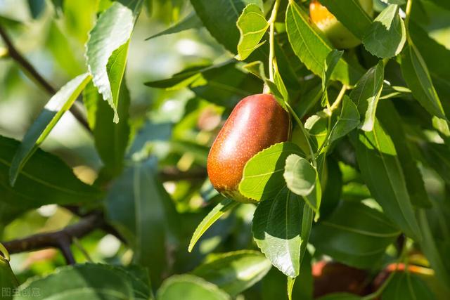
How far away does the green leaf @ (143, 215) sit from the point where this was shot? Answer in a sentence.
The green leaf @ (143, 215) lies at roughly 43.9 cm from the camera.
Seen from the camera, which is farther off, point (358, 194) or the red jujube fruit @ (245, 140)? Answer in a sentence.
Between point (358, 194) and the red jujube fruit @ (245, 140), the more distant from the lens is point (358, 194).
How far from the red jujube fruit @ (245, 140) is the green leaf @ (143, 215)? Answer in a sentence.
The straight-line distance between the green leaf @ (143, 215) and the red jujube fruit @ (245, 140) is 12.1 cm.
How far is point (99, 81) from where the picture was taken? Answer in a sentence.
In this image, the depth of point (99, 81) is roughly 34.4 cm.
How far off is point (264, 128) from whoever took this picture? Answer in a sentence.
Point (264, 128) lies at roughly 33.0 cm from the camera.
What depth does the camera see point (349, 218) at? Answer in a sentence.
In camera coordinates, point (349, 218) has a depth of 40.6 cm.
Say how far point (358, 194) is from point (99, 81). Answer in a sentence.
Measured point to point, point (358, 194) and point (99, 81) are 13.0 cm apart.
